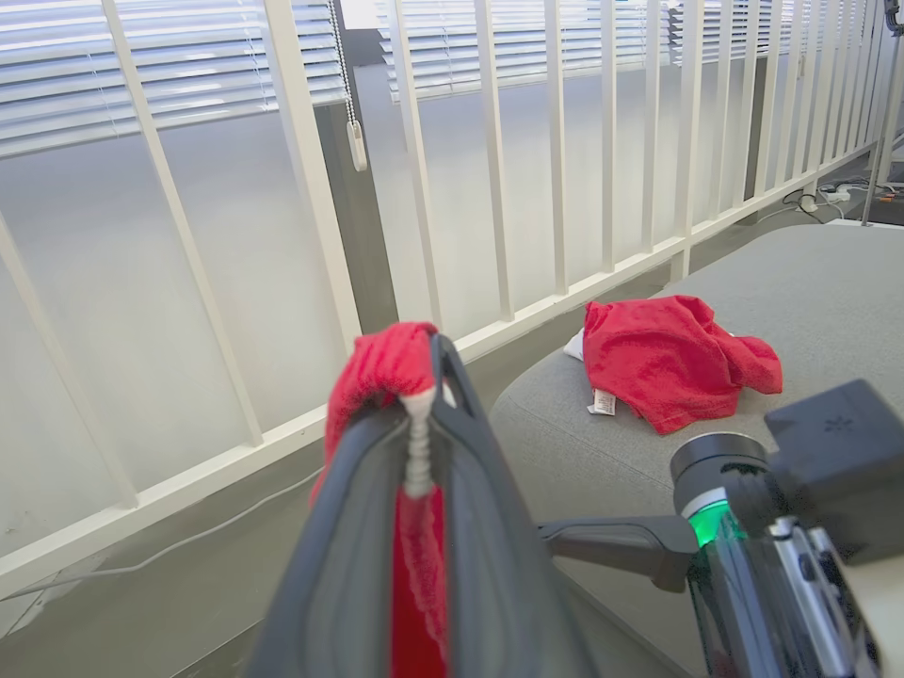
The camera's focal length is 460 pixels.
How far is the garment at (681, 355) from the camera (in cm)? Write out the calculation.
Physical size: about 14.7 cm
Opposite edges: (677, 295), (687, 424)
Size in the image = sqrt((687 - 677)^2 + (424 - 295)^2) = 129 px
Distance from the camera = focal length * physical size / size in the image = 460 * 14.7 / 129 = 52.4 cm
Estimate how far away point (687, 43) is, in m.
1.226
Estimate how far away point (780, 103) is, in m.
1.634
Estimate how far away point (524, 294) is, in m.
1.247
